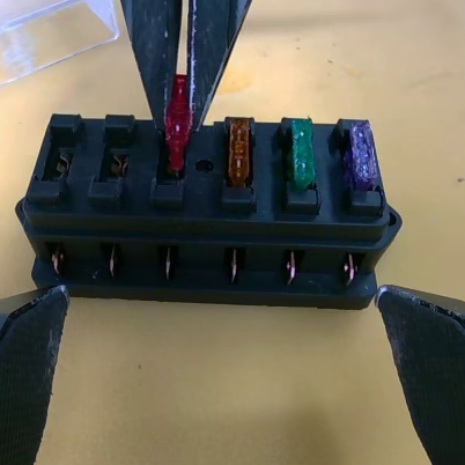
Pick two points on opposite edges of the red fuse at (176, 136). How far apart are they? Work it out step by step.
True size ~ 2.4 cm
Endpoints: (174, 171), (181, 74)
Apparent size = sqrt((181 - 174)**2 + (171 - 74)**2) = 97 px
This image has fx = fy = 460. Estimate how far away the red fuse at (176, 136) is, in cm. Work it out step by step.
Depth = focal length * true size / apparent size = 460 * 2.4 / 97 = 11.4 cm
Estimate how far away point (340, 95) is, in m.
0.18
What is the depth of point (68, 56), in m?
0.19
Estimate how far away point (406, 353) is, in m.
0.09
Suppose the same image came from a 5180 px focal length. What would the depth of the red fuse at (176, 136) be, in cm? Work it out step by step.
Depth = focal length * true size / apparent size = 5180 * 2.4 / 97 = 128.2 cm
